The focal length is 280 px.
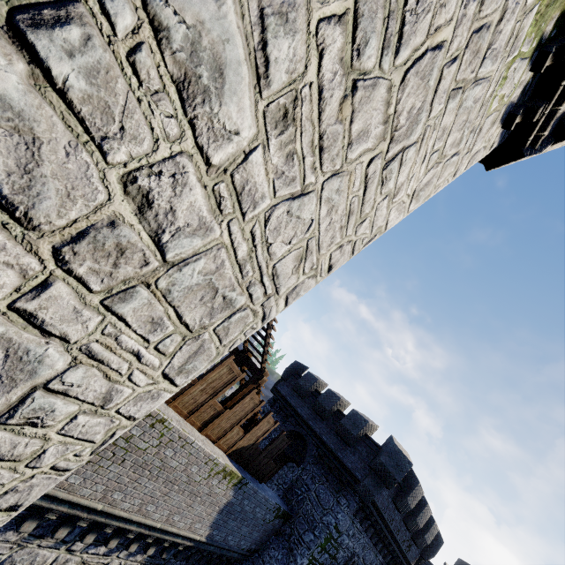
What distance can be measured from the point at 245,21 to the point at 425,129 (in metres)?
3.19

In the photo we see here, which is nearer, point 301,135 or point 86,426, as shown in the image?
point 301,135

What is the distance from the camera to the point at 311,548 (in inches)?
553

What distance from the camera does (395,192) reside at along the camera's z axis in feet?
15.1

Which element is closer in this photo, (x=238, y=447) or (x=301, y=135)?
(x=301, y=135)

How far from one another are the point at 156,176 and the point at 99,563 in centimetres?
1249

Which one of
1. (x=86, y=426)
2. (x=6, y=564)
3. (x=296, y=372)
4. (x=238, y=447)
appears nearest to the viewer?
(x=86, y=426)

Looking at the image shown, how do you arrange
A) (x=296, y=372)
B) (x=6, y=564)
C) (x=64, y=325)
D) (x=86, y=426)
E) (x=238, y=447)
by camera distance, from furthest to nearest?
(x=296, y=372)
(x=238, y=447)
(x=6, y=564)
(x=86, y=426)
(x=64, y=325)

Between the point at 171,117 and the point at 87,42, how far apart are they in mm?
524

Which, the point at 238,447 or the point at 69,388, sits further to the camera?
the point at 238,447

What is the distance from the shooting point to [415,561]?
62.4ft

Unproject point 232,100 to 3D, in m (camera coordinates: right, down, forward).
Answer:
(-0.36, -1.33, 2.06)

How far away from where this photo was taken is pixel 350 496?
15.1m

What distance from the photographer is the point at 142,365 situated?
124 inches

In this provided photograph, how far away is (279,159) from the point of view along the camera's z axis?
2.66 meters

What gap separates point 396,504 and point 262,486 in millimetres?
8099

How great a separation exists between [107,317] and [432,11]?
13.9 feet

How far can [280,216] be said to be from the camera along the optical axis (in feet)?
10.3

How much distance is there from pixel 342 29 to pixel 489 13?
2570 millimetres

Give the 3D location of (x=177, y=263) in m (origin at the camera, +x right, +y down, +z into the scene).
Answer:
(-0.97, -0.18, 2.62)

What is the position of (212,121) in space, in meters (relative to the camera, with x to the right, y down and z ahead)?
(-0.51, -1.17, 2.06)

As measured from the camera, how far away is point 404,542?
57.8 ft

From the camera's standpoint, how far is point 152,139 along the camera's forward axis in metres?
1.88
